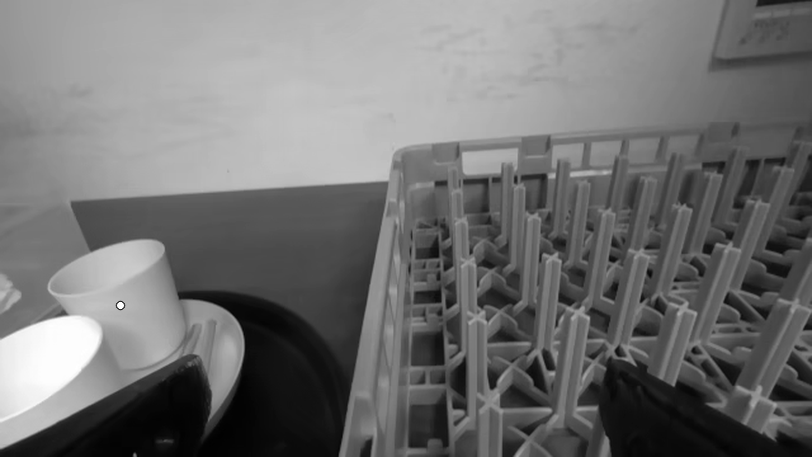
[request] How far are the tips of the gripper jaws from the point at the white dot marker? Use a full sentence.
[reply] The distance separating the point at the white dot marker from the fingertips is 27.5 centimetres.
